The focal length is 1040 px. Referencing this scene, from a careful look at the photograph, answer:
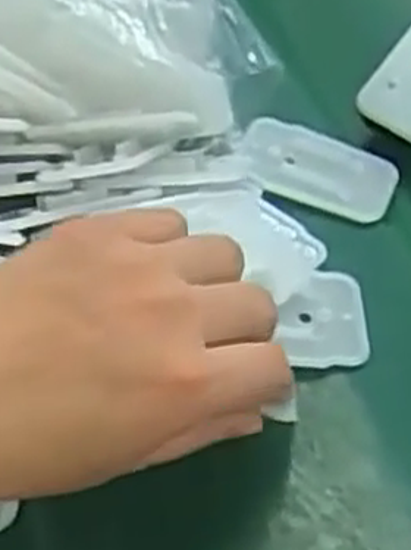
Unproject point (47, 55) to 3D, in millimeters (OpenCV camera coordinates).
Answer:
(-59, -83, 395)

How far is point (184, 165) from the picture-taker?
40.6cm

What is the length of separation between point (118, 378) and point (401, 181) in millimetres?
211

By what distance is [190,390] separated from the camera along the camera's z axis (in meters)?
0.281

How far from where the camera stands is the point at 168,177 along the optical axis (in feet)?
1.325

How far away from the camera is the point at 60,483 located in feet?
0.952

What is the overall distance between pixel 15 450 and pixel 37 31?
180 millimetres

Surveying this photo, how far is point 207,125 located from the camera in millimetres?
427

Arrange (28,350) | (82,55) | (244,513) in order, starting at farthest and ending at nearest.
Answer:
(82,55) > (244,513) > (28,350)

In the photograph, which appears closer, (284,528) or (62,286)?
(62,286)

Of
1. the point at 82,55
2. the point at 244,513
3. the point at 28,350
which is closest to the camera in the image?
the point at 28,350

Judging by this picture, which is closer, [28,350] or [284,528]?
[28,350]

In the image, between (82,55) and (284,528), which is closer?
(284,528)

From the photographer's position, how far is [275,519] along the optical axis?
1.145ft

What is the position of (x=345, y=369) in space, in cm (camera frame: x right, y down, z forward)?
(5.2, 3.5, 38.4)

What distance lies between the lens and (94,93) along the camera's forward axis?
1.309 feet

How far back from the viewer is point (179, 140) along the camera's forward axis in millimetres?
434

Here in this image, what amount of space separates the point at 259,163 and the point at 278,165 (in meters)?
0.011

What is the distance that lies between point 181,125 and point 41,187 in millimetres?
59

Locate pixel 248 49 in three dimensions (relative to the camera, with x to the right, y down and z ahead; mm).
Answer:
(17, -87, 402)

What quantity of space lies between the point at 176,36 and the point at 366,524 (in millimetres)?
207

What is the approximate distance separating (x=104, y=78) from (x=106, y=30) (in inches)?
0.72

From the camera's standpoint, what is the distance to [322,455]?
0.365 m
